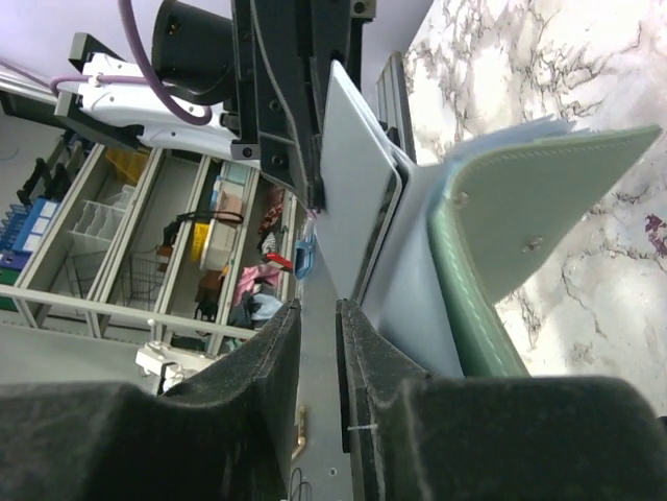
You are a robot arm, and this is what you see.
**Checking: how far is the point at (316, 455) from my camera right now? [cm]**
63.8 centimetres.

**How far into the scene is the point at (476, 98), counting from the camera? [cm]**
42.3 centimetres.

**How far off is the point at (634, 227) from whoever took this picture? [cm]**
22.6 centimetres.

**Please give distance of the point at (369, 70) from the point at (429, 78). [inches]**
9.8 inches.

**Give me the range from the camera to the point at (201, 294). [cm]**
250.1 centimetres.

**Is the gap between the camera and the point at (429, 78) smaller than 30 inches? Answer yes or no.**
Yes.

